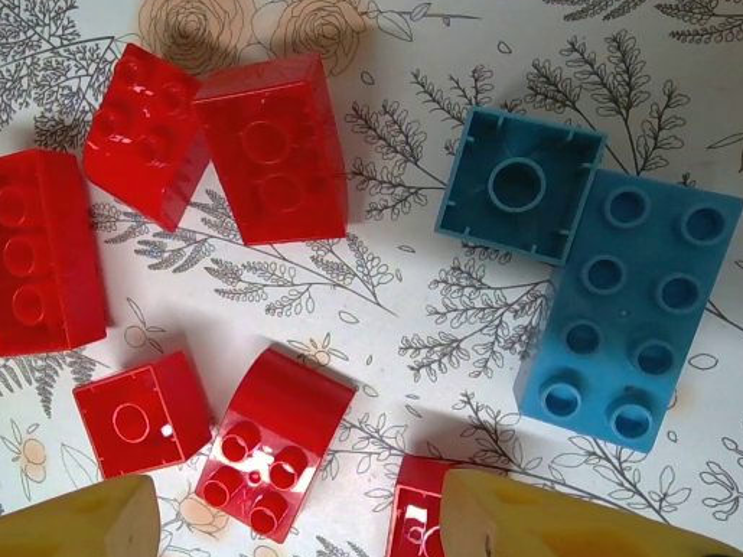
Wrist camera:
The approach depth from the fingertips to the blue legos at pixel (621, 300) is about 1.9 in.
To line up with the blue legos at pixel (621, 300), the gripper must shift right.
